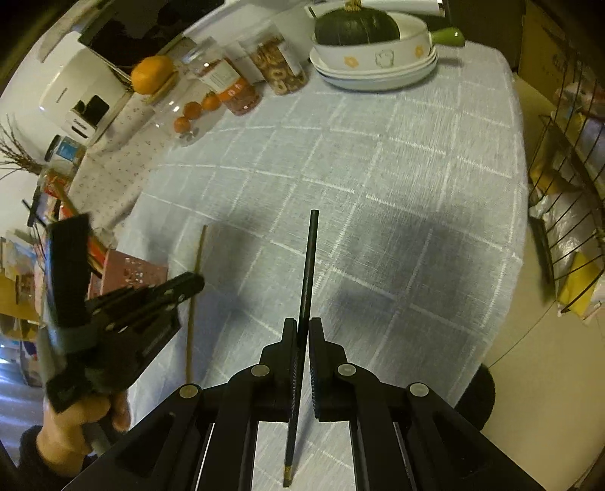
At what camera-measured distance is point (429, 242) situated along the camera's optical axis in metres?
0.17

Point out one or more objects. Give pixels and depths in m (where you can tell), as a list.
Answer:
- pink holder [128, 272]: 0.228 m
- white appliance [76, 94]
- black chopstick [309, 260]: 0.133 m
- green squash [355, 27]
- wooden chopstick [200, 249]: 0.266 m
- wire rack [567, 211]

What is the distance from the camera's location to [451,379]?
0.435 feet

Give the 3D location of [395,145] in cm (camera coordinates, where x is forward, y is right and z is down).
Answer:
(19.3, 8.9, -11.7)

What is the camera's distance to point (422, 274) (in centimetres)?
16.2

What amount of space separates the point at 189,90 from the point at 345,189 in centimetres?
34.0

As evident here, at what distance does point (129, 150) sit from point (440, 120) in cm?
74.6

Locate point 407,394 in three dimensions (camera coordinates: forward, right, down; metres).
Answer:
(0.065, 0.035, 0.044)

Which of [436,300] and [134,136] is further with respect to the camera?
[134,136]

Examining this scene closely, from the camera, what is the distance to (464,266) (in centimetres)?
14.9

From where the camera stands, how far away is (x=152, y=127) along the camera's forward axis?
469mm

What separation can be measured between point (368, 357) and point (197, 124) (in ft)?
1.60

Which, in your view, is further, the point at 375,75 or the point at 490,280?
the point at 375,75

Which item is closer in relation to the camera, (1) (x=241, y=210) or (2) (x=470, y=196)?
(2) (x=470, y=196)

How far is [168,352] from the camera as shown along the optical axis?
254mm

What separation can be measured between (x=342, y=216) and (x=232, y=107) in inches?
10.60

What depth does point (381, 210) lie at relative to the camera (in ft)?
0.61

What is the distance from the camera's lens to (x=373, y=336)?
0.17 meters
